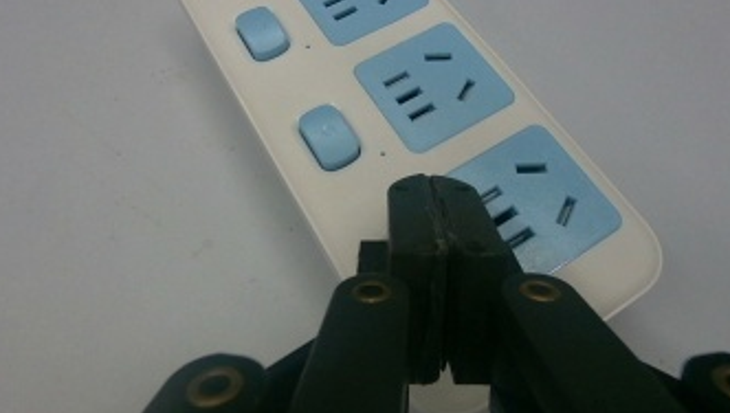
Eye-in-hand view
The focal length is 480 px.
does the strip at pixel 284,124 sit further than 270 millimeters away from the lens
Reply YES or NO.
NO

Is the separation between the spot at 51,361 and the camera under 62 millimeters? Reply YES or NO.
NO

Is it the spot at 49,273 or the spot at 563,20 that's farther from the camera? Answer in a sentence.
The spot at 563,20 is deeper.

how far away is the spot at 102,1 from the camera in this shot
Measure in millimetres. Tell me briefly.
Looks like 191 millimeters.

